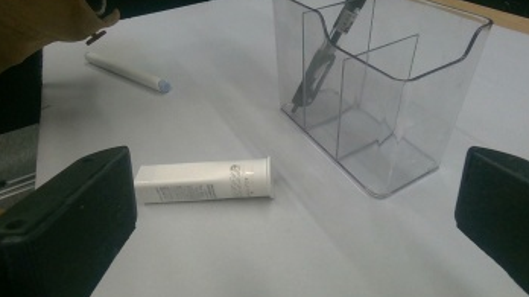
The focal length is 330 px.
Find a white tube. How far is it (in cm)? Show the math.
Location: (196, 182)
Edge pixels: (202, 163), (204, 198)
Span in pixels = √((204 − 202)² + (198 − 163)²) = 35 px
Actual span ≈ 2.2 cm
Distance = focal length × actual span ÷ span in pixels = 330 × 2.2 ÷ 35 = 20.7 cm
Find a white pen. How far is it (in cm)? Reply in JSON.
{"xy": [119, 69], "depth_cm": 36.0}
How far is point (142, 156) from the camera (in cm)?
26.0
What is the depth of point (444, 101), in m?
0.18
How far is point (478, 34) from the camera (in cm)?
16.0
